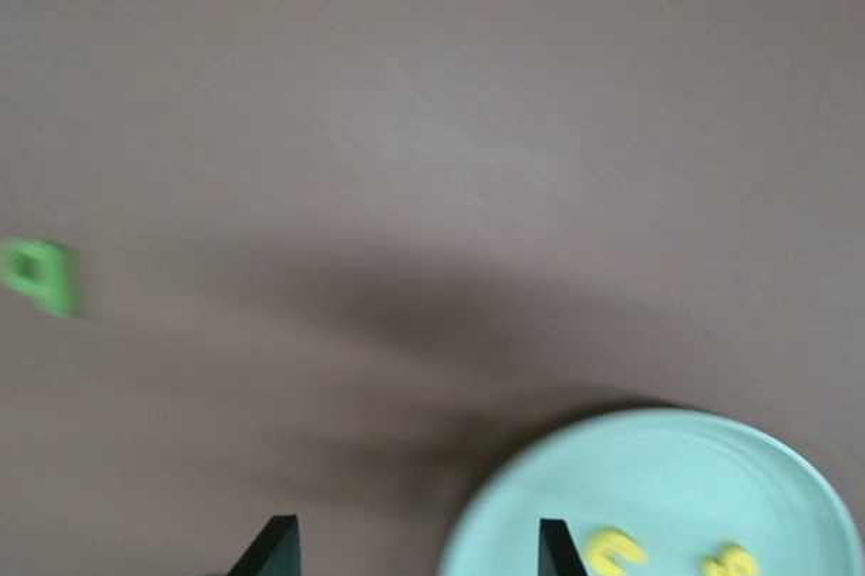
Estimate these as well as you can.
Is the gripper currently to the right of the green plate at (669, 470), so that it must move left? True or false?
False.

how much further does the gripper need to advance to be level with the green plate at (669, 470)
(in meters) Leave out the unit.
0.10

